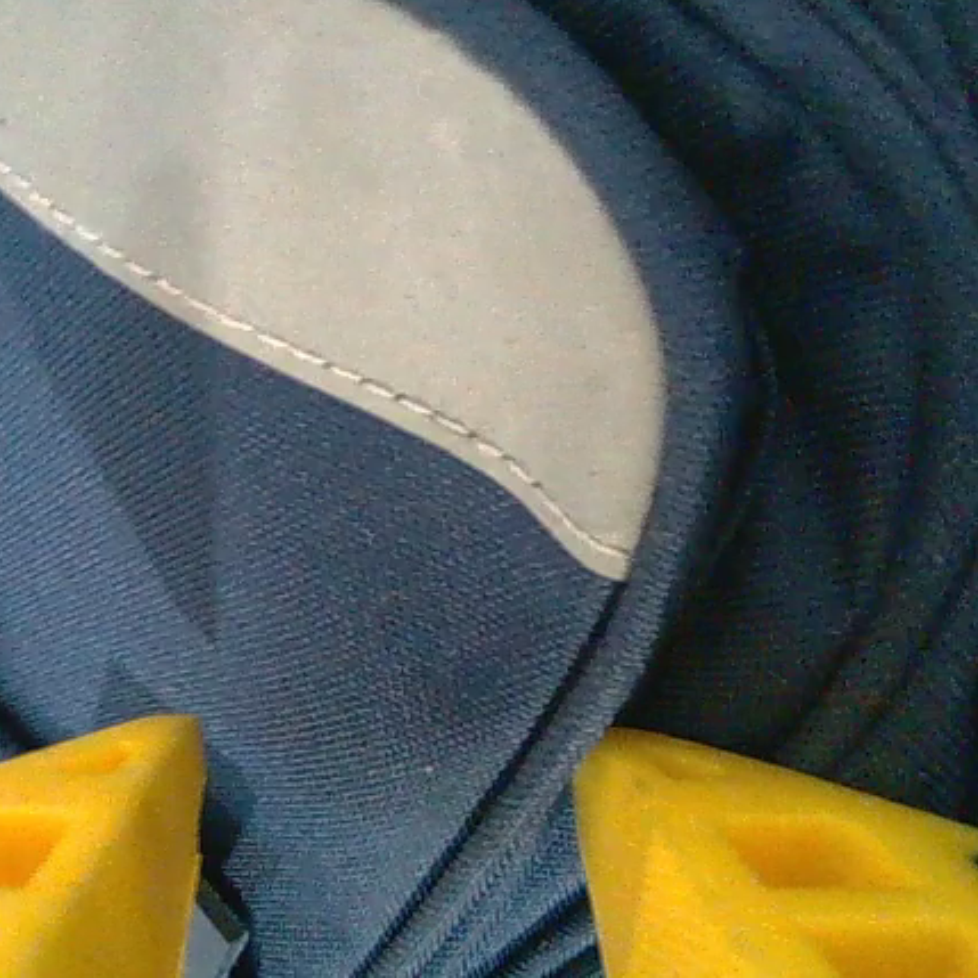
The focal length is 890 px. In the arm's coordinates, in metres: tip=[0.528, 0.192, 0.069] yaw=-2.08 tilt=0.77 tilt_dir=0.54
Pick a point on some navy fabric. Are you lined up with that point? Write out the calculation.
Navy fabric: pixel (340, 568)
Where the gripper would land if lowered vertically: (398, 758)
Gap right in the picture ≈ 0.001 m
Gap up in the picture ≈ 0.022 m
Picture right, in the arm's axes = (cos(yaw), sin(yaw)) = (cos(-2.08), sin(-2.08)) = (-0.487, -0.873)
Picture up, in the arm's axes = (-sin(yaw), cos(yaw)) = (0.873, -0.487)
Move = gap right × picture right + gap up × picture up = 0.001 × (-0.487, -0.873) + 0.022 × (0.873, -0.487) = (0.019, -0.012) m
Goal = tip + move = (0.528, 0.192) + (0.019, -0.012) = (0.547, 0.180) m
Distance to move = √(0.019² + (-0.012)²) = 0.022 m
Lined up (within 0.02 m)? 0.022 ≥ 0.02, so no
